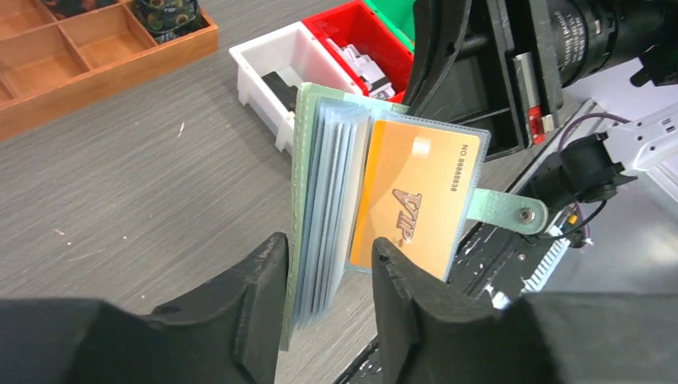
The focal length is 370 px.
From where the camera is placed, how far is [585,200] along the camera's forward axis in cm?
53.4

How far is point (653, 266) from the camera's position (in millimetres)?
635

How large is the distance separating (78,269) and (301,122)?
1.277 ft

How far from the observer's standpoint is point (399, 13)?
0.659m

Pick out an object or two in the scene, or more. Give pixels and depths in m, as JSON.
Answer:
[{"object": "white bin", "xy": [268, 65], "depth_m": 0.528}]

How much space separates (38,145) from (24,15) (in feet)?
0.623

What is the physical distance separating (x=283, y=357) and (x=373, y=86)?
41.0 cm

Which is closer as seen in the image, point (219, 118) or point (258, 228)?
point (258, 228)

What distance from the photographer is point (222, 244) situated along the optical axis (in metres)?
0.444

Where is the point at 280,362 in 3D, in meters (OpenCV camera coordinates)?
(-0.067, 0.195, 0.411)

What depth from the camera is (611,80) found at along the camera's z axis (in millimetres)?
729

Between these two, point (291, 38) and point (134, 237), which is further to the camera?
point (291, 38)

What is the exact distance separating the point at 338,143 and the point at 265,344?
76 mm

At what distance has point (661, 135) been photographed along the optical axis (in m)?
0.437

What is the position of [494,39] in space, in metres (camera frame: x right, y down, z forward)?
(0.079, -0.077, 0.185)

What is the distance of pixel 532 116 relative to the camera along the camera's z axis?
0.636 feet

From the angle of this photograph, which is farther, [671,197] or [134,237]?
[671,197]

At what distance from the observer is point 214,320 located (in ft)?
0.206
